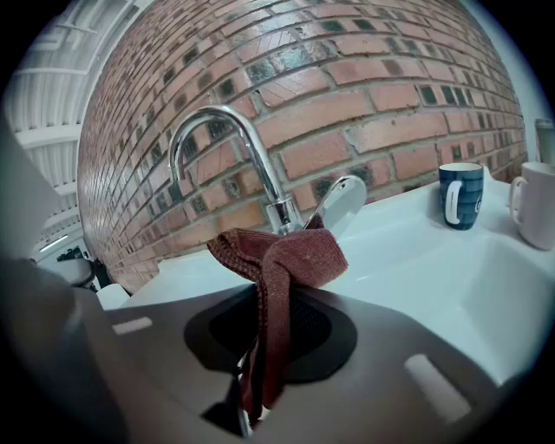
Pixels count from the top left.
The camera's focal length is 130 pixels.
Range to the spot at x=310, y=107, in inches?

Approximately 6.7 in.

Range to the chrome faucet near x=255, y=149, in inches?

Approximately 5.6 in.

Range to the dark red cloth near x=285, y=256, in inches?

Approximately 3.7 in.

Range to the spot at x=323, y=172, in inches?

Approximately 8.0 in.

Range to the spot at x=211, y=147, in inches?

Approximately 8.8 in.

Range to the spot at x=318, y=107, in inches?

Approximately 6.6 in.

